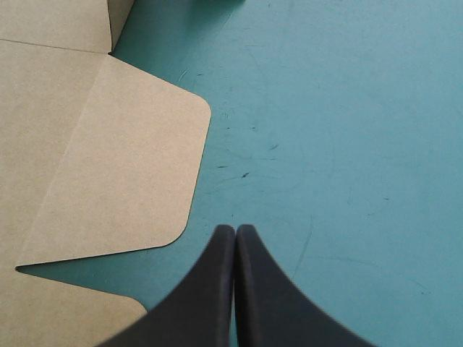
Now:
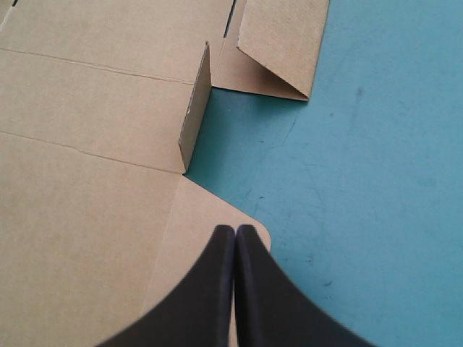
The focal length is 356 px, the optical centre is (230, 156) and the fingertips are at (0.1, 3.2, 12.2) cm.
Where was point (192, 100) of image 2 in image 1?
out of view
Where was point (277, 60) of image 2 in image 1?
out of view
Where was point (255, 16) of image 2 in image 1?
out of view
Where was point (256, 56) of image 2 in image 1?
out of view
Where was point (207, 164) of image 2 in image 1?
[138, 45]
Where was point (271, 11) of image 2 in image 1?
out of view
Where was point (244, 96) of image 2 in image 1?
out of view
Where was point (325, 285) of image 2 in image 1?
[271, 149]
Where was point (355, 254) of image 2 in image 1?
[300, 118]
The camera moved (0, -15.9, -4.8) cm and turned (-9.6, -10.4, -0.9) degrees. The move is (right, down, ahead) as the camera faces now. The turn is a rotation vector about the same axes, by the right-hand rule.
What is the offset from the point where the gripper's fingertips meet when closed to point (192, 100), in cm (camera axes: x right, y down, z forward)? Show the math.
Same point in image 1: out of view, so can't triangulate
Estimated depth ≈ 31.5 cm
Right of the camera = (x - centre x) * depth / focal length = (192 - 230) * 31.5 / 356 = -3.4 cm
Down from the camera = (y - centre y) * depth / focal length = (100 - 156) * 31.5 / 356 = -5.0 cm
Offset = (right, down, depth) - fingertips = (-3.4, -5.0, 31.5) - (0.1, 3.2, 12.2) = (-3.5, -8.2, 19.3) cm
Between the fingers? no
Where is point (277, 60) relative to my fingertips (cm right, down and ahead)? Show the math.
Same point in image 1: out of view, so can't triangulate
Estimated depth ≈ 32.9 cm
Right of the camera = (x - centre x) * depth / focal length = (277 - 230) * 32.9 / 356 = 4.3 cm
Down from the camera = (y - centre y) * depth / focal length = (60 - 156) * 32.9 / 356 = -8.9 cm
Offset = (right, down, depth) - fingertips = (4.3, -8.9, 32.9) - (0.1, 3.2, 12.2) = (4.2, -12.1, 20.7) cm
Between the fingers? no
